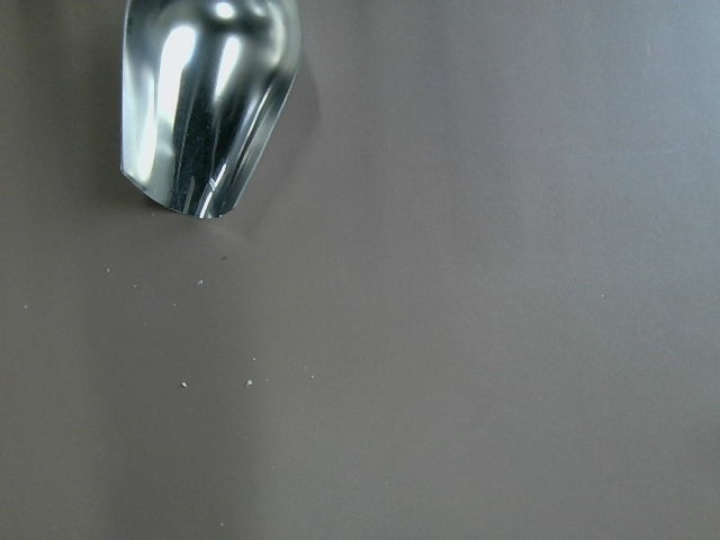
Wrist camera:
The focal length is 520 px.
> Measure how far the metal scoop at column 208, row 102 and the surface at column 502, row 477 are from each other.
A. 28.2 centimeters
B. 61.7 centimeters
A
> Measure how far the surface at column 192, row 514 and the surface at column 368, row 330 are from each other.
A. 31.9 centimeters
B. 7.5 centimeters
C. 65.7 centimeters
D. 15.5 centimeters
D
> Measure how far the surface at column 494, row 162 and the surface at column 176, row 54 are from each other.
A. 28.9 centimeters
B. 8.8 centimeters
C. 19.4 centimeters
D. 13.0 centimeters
C
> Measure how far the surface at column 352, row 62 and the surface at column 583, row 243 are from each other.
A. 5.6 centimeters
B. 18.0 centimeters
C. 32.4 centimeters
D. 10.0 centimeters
B
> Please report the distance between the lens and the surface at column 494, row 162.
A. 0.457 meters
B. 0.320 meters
B
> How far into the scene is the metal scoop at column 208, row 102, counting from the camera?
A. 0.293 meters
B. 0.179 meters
A
